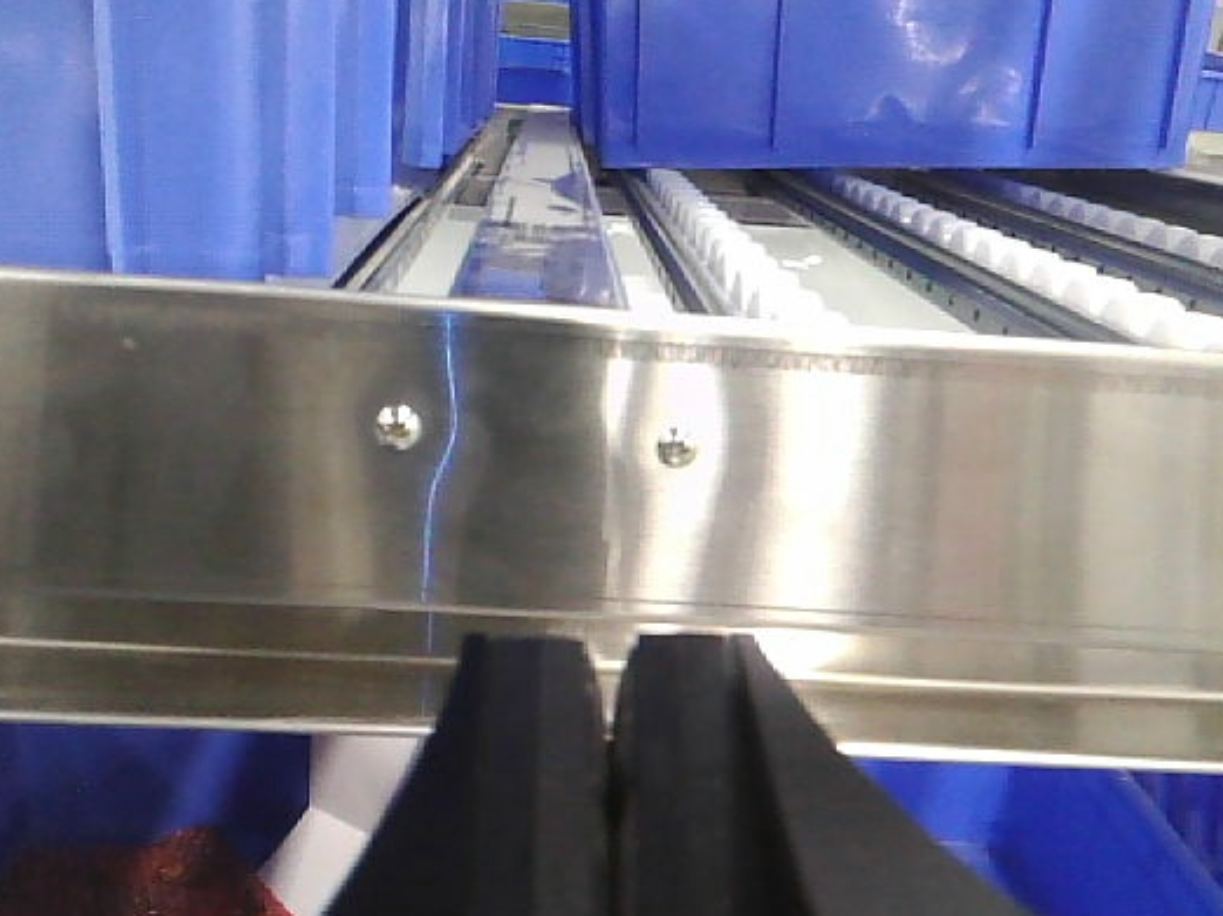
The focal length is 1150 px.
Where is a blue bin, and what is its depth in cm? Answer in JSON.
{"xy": [910, 38], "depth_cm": 85.5}
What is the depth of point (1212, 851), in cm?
79.1
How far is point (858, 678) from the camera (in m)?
0.26
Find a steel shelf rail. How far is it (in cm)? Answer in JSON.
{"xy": [603, 488], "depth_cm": 24.3}
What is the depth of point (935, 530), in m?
0.25
